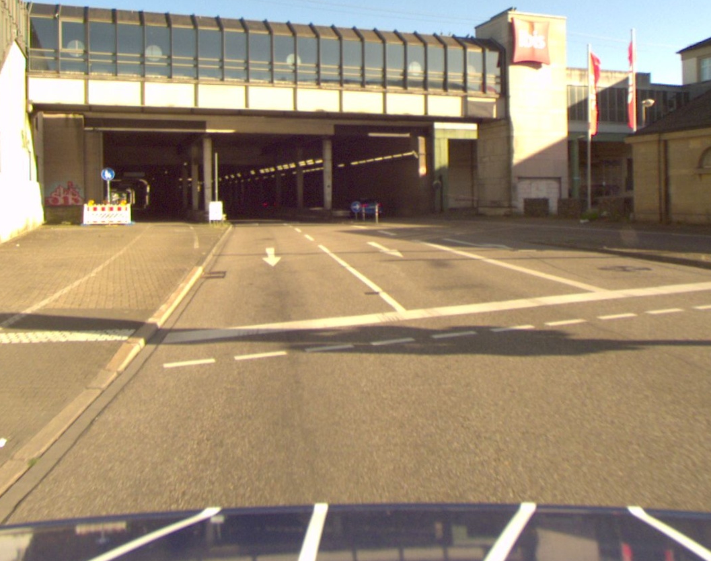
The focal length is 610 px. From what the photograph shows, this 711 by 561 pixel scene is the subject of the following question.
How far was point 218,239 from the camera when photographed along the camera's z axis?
22453 mm

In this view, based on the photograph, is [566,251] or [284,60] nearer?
[566,251]

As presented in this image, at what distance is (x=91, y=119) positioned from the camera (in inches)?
1298

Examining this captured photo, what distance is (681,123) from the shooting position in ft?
77.2

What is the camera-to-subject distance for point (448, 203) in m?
41.2

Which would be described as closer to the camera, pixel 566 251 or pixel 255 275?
pixel 255 275

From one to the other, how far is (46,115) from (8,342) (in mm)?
29205

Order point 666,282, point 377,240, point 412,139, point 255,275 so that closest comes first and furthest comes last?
point 666,282 → point 255,275 → point 377,240 → point 412,139

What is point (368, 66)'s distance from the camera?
32.5m

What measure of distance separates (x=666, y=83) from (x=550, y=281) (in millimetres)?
44023

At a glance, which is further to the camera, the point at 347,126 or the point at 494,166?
the point at 347,126

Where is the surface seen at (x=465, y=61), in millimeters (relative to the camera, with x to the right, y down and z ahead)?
(5959, -11928, 32397)

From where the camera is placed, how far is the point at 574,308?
847 cm

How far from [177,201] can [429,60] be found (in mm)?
32051

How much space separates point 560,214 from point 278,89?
15157 mm

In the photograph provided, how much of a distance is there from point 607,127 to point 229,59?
2949 centimetres

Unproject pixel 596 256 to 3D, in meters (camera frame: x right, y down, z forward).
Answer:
(5.54, -0.62, 14.52)

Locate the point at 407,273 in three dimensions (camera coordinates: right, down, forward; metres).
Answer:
(1.02, -0.18, 12.59)

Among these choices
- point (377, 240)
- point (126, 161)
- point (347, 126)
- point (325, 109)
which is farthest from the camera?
point (126, 161)

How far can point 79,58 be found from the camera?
25005 millimetres

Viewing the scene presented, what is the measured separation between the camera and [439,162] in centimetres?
4061

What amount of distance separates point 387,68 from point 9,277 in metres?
23.1

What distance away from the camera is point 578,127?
1749 inches
